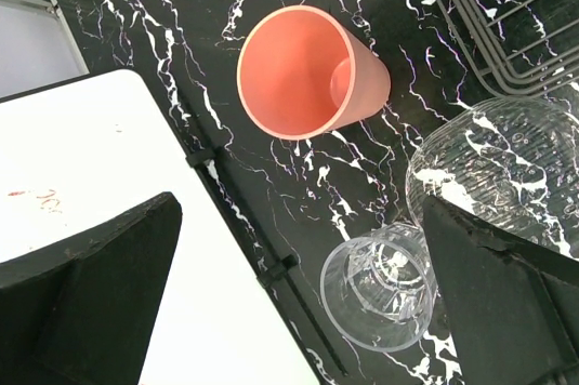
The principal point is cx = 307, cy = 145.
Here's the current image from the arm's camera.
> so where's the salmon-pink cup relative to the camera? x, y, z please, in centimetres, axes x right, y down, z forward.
(0.2, -5.7, 37.4)
